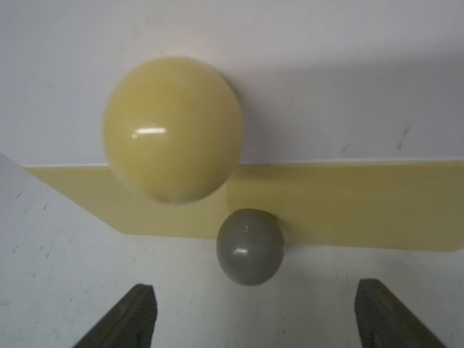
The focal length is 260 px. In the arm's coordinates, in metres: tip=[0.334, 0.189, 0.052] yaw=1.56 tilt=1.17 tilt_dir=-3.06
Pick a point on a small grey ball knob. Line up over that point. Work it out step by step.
Small grey ball knob: pixel (248, 239)
Where the gripper would land: (268, 313)
Error right in the image: about 0.000 m
Error up in the image: about 0.016 m
Image right, in the arm's axes = (cos(yaw), sin(yaw)) = (cos(1.56), sin(1.56)) = (0.011, 1.000)
Image up, in the arm's axes = (-sin(yaw), cos(yaw)) = (-1.000, 0.011)
Move = error right * image right + error up * image up = 0.000 * (0.011, 1.000) + 0.016 * (-1.000, 0.011) = (-0.016, 0.000) m
New position = tip + move = (0.334, 0.189) + (-0.016, 0.000) = (0.318, 0.189) m
Length of the move = sqrt((-0.016)^2 + 0.000^2) = 0.016 m
Already lined up (within 0.02 m)? 0.016 < 0.02, so yes
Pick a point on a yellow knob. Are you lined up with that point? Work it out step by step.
Yellow knob: pixel (172, 117)
Where the gripper would land: (268, 313)
Error right in the image: about -0.003 m
Error up in the image: about 0.014 m
Image right, in the arm's axes = (cos(yaw), sin(yaw)) = (cos(1.56), sin(1.56)) = (0.011, 1.000)
Image up, in the arm's axes = (-sin(yaw), cos(yaw)) = (-1.000, 0.011)
Move = error right * image right + error up * image up = -0.003 * (0.011, 1.000) + 0.014 * (-1.000, 0.011) = (-0.014, -0.003) m
New position = tip + move = (0.334, 0.189) + (-0.014, -0.003) = (0.320, 0.186) m
Length of the move = sqrt((-0.014)^2 + (-0.003)^2) = 0.014 m
Lined up (within 0.02 m)? 0.014 < 0.02, so yes
